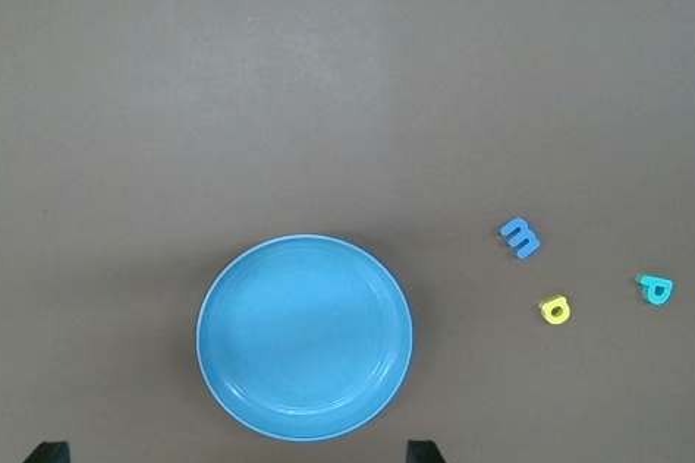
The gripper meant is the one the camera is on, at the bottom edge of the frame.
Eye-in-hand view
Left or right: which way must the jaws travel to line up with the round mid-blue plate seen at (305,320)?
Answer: Right, that's it.
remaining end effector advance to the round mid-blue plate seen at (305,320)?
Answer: 367 millimeters.
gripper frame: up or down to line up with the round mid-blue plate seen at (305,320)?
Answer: It's down in the gripper's frame.
